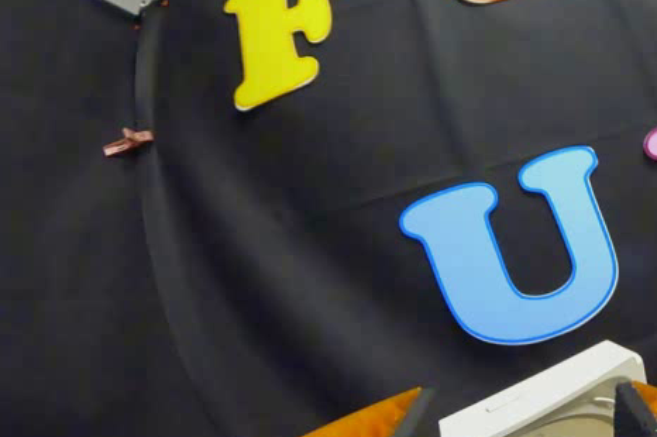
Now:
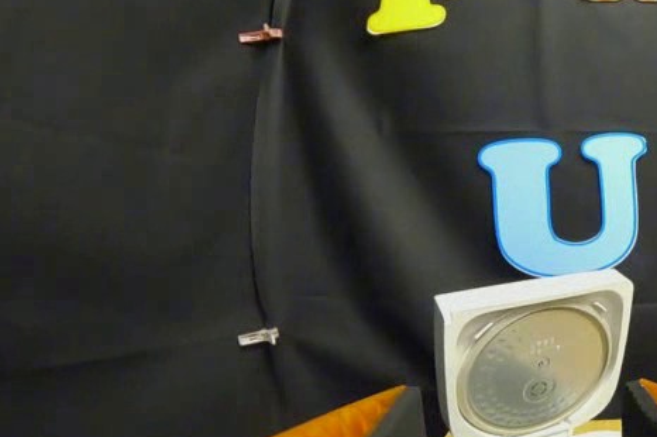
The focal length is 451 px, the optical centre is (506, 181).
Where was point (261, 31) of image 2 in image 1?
[124, 138]
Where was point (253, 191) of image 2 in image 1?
[172, 317]
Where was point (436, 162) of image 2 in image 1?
[356, 243]
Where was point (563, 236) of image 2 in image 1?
[530, 290]
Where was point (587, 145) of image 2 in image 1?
[525, 176]
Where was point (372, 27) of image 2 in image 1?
[241, 101]
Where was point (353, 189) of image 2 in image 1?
[273, 294]
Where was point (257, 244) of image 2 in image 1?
[197, 376]
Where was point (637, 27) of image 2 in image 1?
[544, 20]
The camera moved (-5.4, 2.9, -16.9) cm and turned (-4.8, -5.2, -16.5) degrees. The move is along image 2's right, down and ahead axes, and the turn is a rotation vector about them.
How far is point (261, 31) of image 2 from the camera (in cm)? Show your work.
Same point in image 1: (124, 138)
Lens distortion: too large to triangulate
Depth ≈ 87.9 cm
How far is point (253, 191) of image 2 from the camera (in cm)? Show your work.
Same point in image 1: (172, 317)
Lens distortion: too large to triangulate
Depth ≈ 86.0 cm
